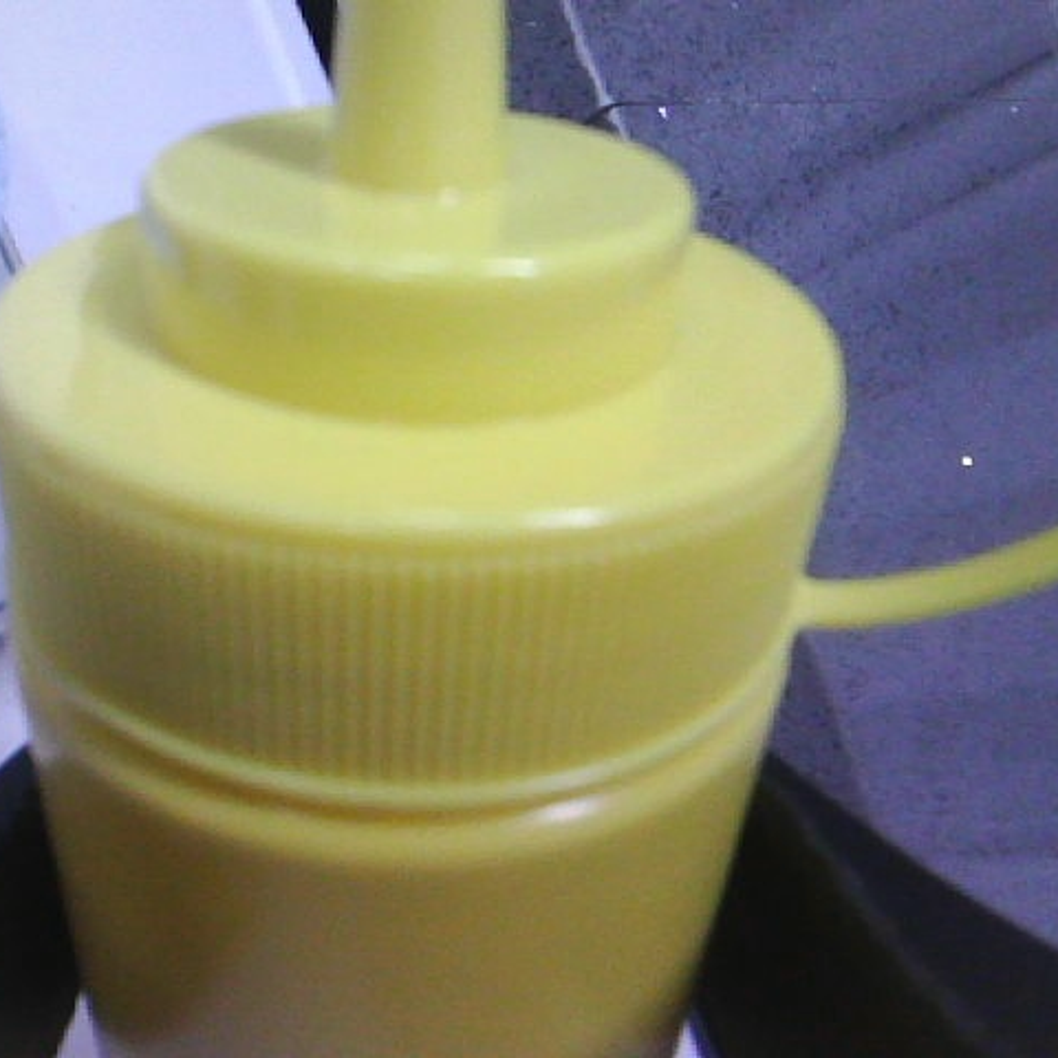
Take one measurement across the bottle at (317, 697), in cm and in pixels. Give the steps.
Real size ≈ 7.1 cm
Edge pixels: (82, 966), (716, 241)
Size in the image = √((716 - 82)² + (966 - 241)²) = 963 px
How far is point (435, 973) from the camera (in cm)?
7.2
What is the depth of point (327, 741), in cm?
6.4
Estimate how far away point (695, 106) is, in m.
0.35
